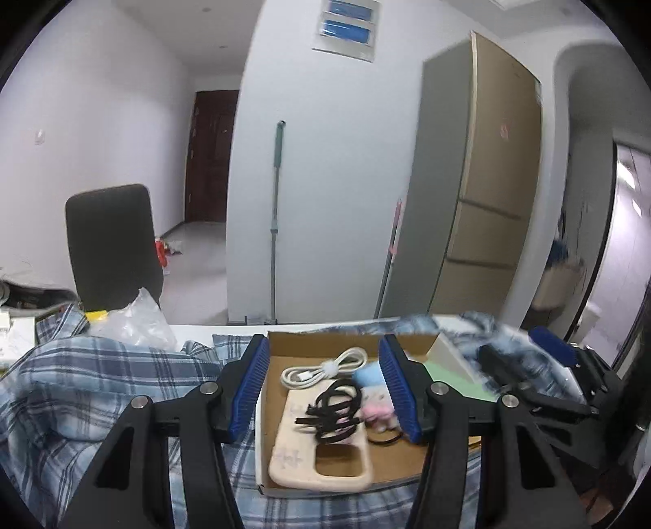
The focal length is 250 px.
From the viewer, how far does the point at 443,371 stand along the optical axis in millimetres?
235

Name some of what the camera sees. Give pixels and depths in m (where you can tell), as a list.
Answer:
- white cable [322, 370]
- light blue tissue pack [368, 374]: 0.259 m
- blue plaid cloth [81, 399]
- fridge [488, 204]: 0.857 m
- open cardboard box [350, 338]: 0.301 m
- mop [278, 149]: 1.084 m

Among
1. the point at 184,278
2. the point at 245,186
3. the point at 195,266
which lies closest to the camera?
the point at 245,186

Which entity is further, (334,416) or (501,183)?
(501,183)

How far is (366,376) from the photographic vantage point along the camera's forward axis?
25.9 centimetres

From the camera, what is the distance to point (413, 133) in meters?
1.161

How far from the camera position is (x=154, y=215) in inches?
96.03

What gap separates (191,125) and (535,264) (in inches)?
173.82

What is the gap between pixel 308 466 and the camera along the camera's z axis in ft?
0.446

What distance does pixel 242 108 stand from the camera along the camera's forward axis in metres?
0.976

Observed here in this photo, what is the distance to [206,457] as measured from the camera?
0.048m

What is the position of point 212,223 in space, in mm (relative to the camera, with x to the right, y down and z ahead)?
(-1786, -814, 3634)

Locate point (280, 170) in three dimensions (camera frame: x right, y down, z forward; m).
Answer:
(-0.218, -0.515, 1.145)

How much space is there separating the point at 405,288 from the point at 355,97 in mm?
1057

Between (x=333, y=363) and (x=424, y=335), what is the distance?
139 mm

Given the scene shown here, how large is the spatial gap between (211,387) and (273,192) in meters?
1.199

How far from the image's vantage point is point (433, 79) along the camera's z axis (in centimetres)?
90.9

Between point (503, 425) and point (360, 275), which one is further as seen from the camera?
point (360, 275)
